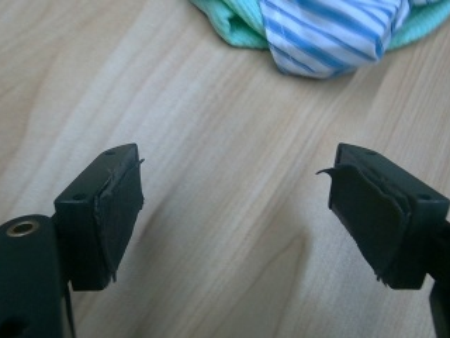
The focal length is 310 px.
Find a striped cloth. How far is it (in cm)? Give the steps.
Position in the image: (329, 35)
Endpoints: (267, 39), (390, 39)
Span in the image = 390 - 267 = 123 px
True span: about 5.3 cm
Distance from the camera = focal length * true span / span in the image = 310 * 5.3 / 123 = 13.4 cm
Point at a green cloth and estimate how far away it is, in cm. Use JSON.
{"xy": [234, 16], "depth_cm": 15.0}
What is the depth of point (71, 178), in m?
0.12
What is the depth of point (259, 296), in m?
0.10
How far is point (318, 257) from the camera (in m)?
0.11
